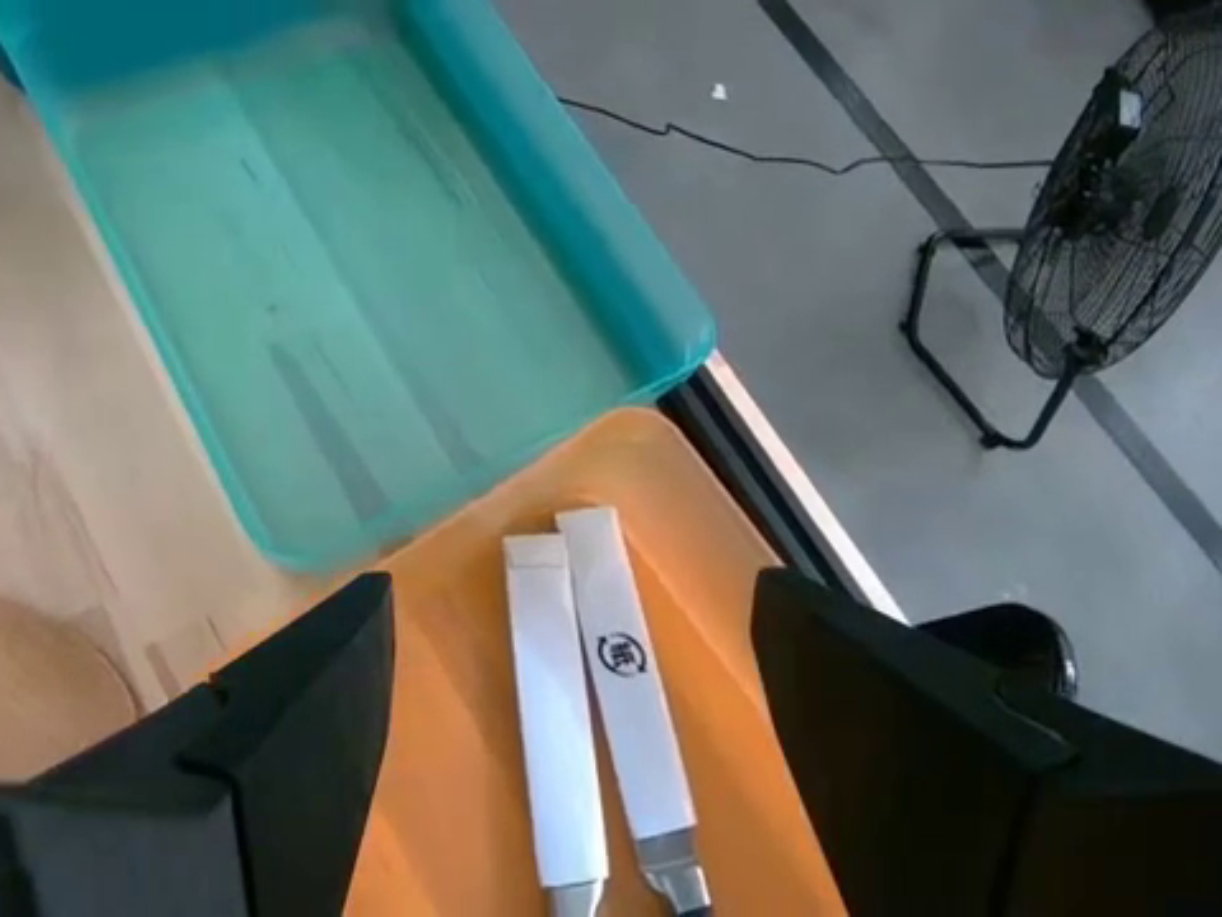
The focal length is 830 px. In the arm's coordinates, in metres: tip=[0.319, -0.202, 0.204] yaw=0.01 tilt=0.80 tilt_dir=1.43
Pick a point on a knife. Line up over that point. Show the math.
Knife: pixel (642, 747)
Spot straight below the gripper: (448, 752)
Error right in the image ≈ 0.072 m
Error up in the image ≈ 0.003 m
Image right, in the arm's axes = (cos(yaw), sin(yaw)) = (cos(0.01), sin(0.01)) = (1.000, 0.010)
Image up, in the arm's axes = (-sin(yaw), cos(yaw)) = (-0.010, 1.000)
Move = error right · image right + error up · image up = 0.072 · (1.000, 0.010) + 0.003 · (-0.010, 1.000) = (0.072, 0.004) m
Goal = tip + move = (0.319, -0.202) + (0.072, 0.004) = (0.391, -0.198) m
Length of the move = √(0.072² + 0.004²) = 0.072 m
Lined up already (within 0.02 m)? 0.072 ≥ 0.02, so no
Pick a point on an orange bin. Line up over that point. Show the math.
Orange bin: pixel (446, 862)
Spot straight below the gripper: (448, 752)
Error right in the image ≈ 0.001 m
Error up in the image ≈ -0.036 m
Image right, in the arm's axes = (cos(yaw), sin(yaw)) = (cos(0.01), sin(0.01)) = (1.000, 0.010)
Image up, in the arm's axes = (-sin(yaw), cos(yaw)) = (-0.010, 1.000)
Move = error right · image right + error up · image up = 0.001 · (1.000, 0.010) + (-0.036) · (-0.010, 1.000) = (0.001, -0.036) m
Goal = tip + move = (0.319, -0.202) + (0.001, -0.036) = (0.320, -0.238) m
Length of the move = √(0.001² + (-0.036)²) = 0.036 m
Lined up already (within 0.02 m)? 0.036 ≥ 0.02, so no
